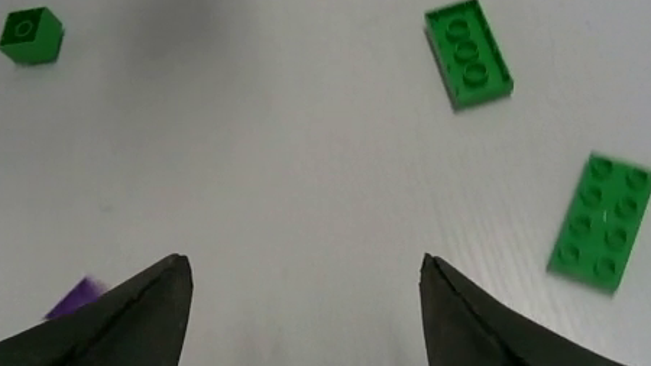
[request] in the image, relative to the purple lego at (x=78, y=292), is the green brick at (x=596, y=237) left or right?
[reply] right
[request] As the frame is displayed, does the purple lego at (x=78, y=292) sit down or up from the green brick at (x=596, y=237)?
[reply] down
